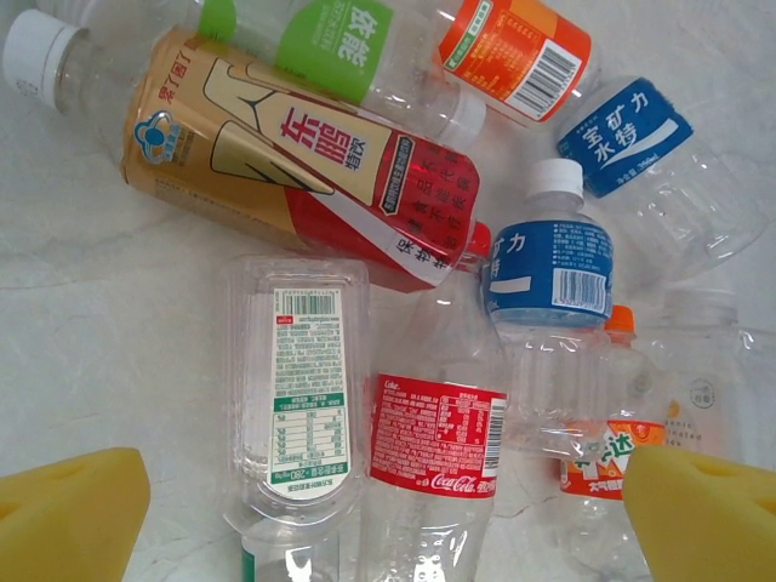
How far from the tips of my gripper is the red-labelled cola bottle seen at (437, 452)?
A) 0.181m
B) 0.484m
C) 0.296m
D) 0.110m
Answer: D) 0.110m
Should you shift left or right to be lined up with the white-labelled bottle seen at (297, 388)?
A) left
B) right
Answer: A) left
How much reach is still needed along the approach axis to get level with the white-labelled bottle seen at (297, 388)?
A) 0.072m
B) 0.035m
C) 0.148m
Answer: A) 0.072m
